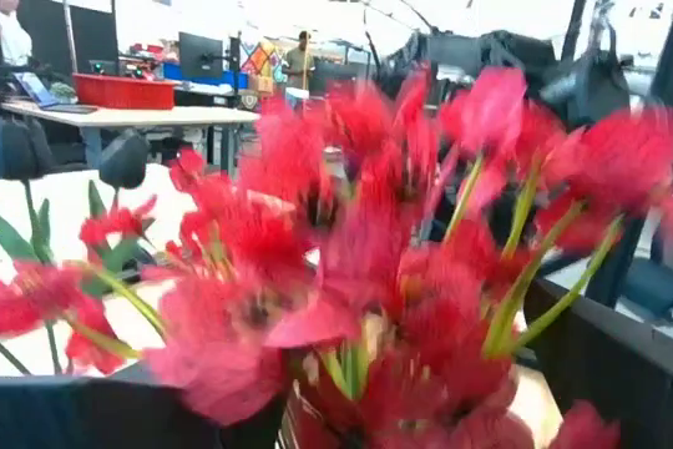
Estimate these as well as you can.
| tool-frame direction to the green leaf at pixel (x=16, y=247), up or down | Down. |
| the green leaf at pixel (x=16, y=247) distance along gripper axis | 0.15 metres. |
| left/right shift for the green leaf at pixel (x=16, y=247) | 0.26 metres to the left. |
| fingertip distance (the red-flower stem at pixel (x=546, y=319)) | 0.03 metres. |
